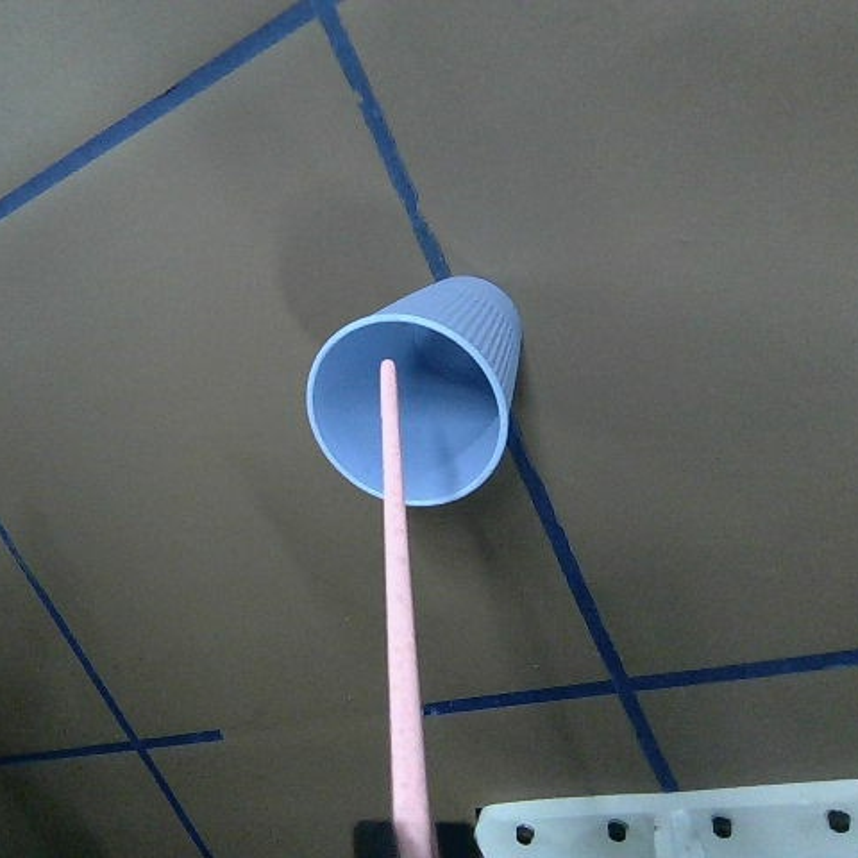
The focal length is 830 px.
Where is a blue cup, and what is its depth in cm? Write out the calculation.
Position in the image: (453, 335)
Edge pixels: (311, 372), (511, 401)
Span in pixels = sqrt((511 - 311)^2 + (401 - 372)^2) = 202 px
Real span ≈ 8.1 cm
Distance from the camera = focal length * real span / span in pixels = 830 * 8.1 / 202 = 33.3 cm
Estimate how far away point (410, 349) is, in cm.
40.6
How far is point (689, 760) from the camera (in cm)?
47.1
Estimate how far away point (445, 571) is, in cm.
47.9
